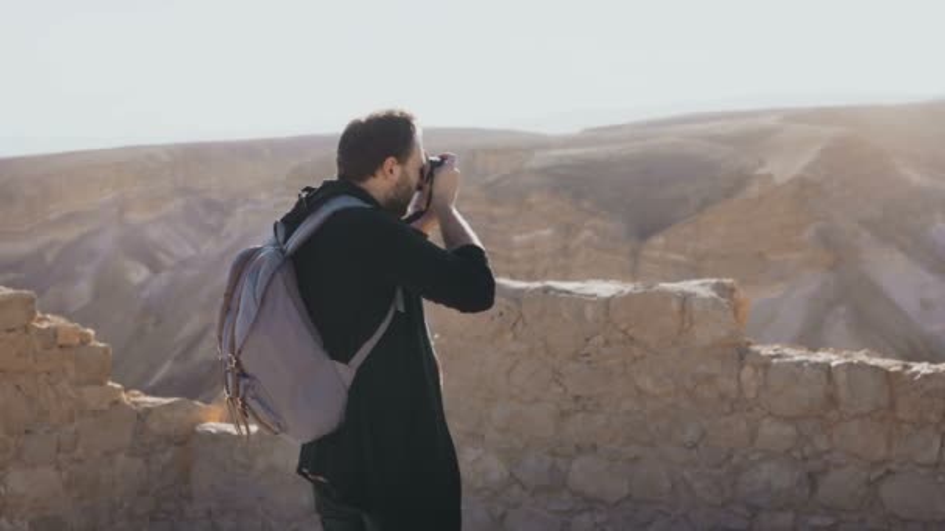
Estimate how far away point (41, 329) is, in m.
5.273
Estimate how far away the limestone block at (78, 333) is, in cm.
541.0
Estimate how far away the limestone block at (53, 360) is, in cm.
530.5
